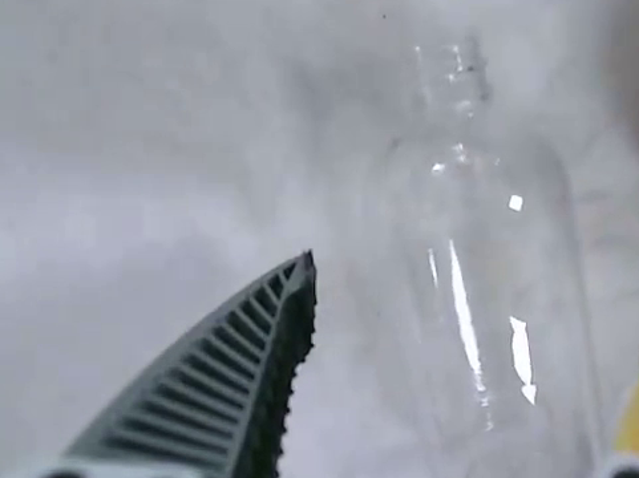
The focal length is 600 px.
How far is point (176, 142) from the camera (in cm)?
14.0
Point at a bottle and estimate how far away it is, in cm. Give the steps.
Pixel: (469, 227)
Opposite edges: (382, 283), (578, 257)
Size in the image = sqrt((578 - 382)**2 + (283 - 257)**2) = 198 px
Actual size ~ 5.2 cm
Distance = focal length * actual size / size in the image = 600 * 5.2 / 198 = 15.8 cm
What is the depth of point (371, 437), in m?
0.162
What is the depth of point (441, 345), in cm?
15.9
